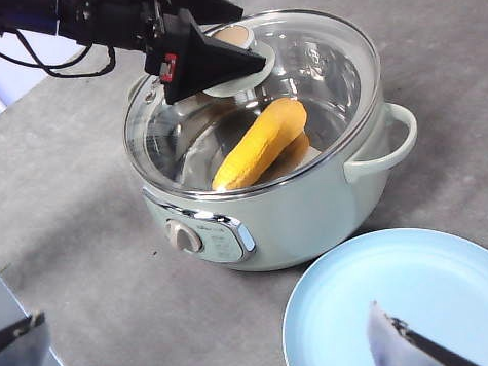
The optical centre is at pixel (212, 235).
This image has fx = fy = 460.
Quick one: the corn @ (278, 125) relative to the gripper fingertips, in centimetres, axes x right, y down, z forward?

(6.6, -13.5, 33.0)

